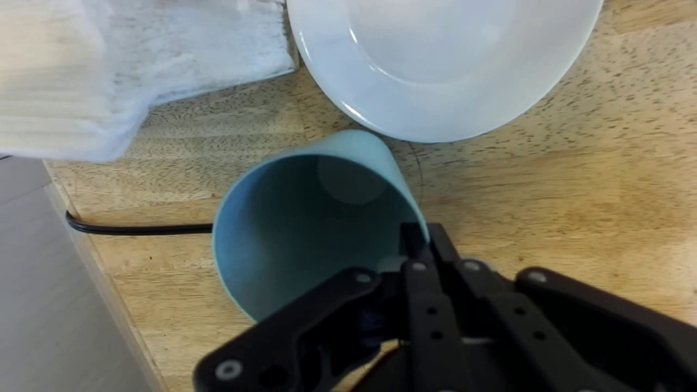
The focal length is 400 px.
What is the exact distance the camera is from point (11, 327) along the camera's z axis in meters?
1.07

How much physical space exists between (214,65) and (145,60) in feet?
0.12

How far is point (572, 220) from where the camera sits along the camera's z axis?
0.27 metres

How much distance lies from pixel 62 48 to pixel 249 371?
97mm

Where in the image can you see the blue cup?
(315, 234)

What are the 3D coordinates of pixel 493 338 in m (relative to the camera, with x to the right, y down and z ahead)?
(0.034, 0.034, 0.097)

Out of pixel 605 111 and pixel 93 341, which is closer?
pixel 605 111

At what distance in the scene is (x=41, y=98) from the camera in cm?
10.8

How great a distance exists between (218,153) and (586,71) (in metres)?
0.25

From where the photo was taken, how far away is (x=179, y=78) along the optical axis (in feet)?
0.45

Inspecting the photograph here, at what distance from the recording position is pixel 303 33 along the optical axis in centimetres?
23.2

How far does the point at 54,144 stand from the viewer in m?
0.11

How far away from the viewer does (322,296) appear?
11.1 cm

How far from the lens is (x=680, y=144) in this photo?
0.23 meters

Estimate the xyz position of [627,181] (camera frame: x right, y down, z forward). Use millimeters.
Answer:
(171, -11, 248)

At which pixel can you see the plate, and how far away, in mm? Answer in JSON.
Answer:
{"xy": [435, 60], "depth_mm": 235}

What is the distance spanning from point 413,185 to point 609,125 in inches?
4.81

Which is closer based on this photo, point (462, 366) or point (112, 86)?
point (462, 366)

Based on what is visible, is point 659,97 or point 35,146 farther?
point 659,97
